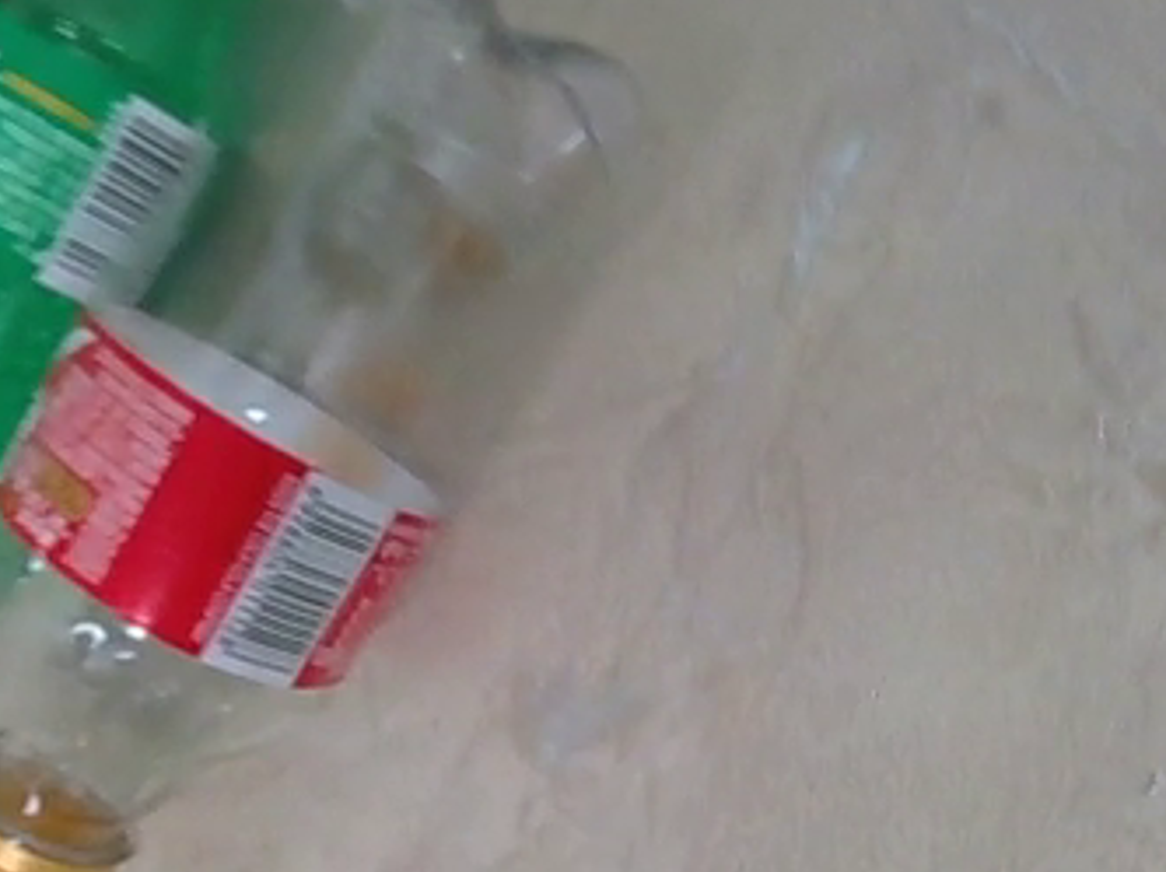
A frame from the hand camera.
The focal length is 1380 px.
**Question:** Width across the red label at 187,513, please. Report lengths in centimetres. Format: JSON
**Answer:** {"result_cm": 3.7}

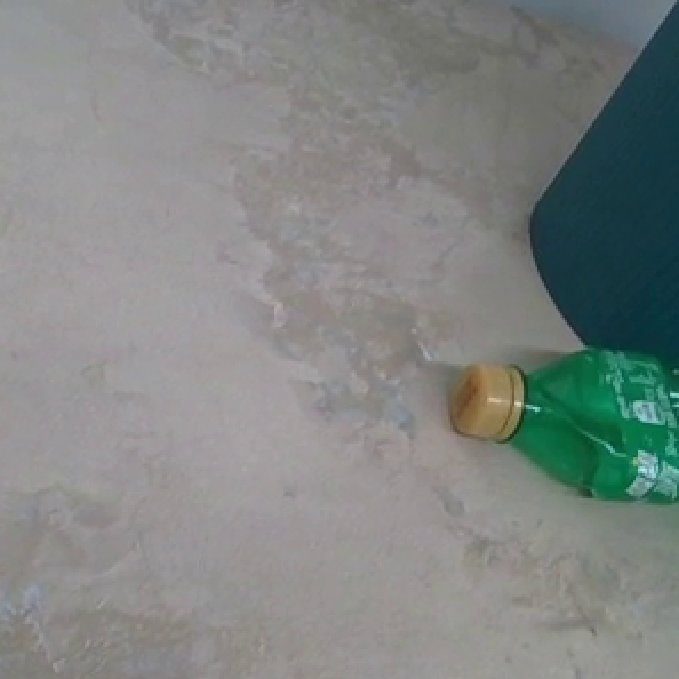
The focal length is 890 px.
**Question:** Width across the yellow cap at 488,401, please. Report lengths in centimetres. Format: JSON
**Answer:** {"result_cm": 3.0}

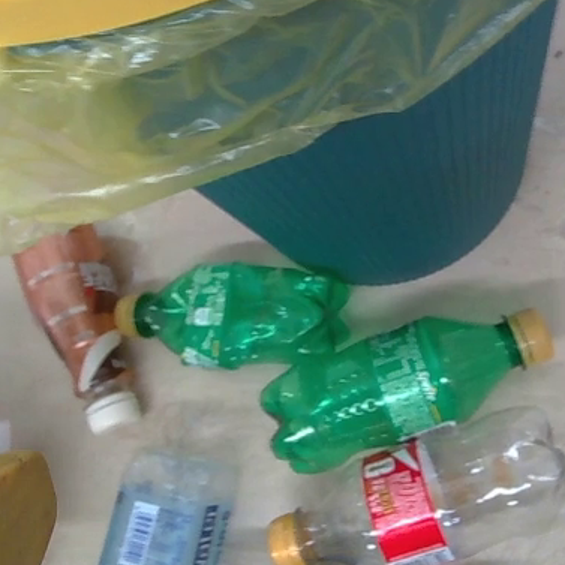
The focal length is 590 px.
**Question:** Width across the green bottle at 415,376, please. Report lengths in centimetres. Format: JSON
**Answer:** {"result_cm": 5.4}

